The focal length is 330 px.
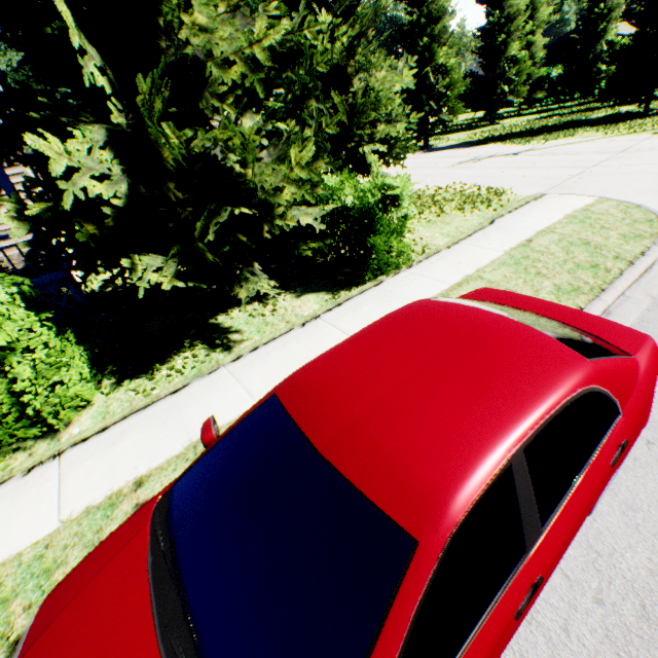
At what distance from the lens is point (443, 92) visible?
2047cm

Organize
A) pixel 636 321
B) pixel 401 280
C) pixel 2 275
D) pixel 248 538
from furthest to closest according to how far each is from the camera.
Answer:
1. pixel 401 280
2. pixel 636 321
3. pixel 2 275
4. pixel 248 538

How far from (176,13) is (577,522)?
5.79 m

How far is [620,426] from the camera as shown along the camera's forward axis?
2115 millimetres

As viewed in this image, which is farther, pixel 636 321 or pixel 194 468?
pixel 636 321

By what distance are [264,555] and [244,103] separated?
576cm

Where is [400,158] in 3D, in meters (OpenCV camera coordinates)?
(2.23, -5.32, 10.29)

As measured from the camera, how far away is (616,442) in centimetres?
206

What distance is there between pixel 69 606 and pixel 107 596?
10.5 inches

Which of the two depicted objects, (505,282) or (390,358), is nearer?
(390,358)

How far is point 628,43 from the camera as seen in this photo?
27781 mm

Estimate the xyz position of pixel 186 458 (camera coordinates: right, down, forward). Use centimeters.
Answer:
(-160, 145, 371)

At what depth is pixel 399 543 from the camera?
139 cm

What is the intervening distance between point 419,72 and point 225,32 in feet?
72.8

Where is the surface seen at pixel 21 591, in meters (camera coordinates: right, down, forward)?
(-2.63, 2.24, 2.81)

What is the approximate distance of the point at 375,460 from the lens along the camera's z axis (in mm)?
1631

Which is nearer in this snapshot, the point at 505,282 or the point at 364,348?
the point at 364,348

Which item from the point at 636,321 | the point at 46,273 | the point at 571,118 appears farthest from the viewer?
the point at 571,118

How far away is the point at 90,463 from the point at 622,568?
5156 millimetres

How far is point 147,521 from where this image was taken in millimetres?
2074

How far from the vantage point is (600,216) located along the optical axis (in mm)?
7469

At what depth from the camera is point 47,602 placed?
6.36 ft

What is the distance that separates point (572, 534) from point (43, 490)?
4930 mm
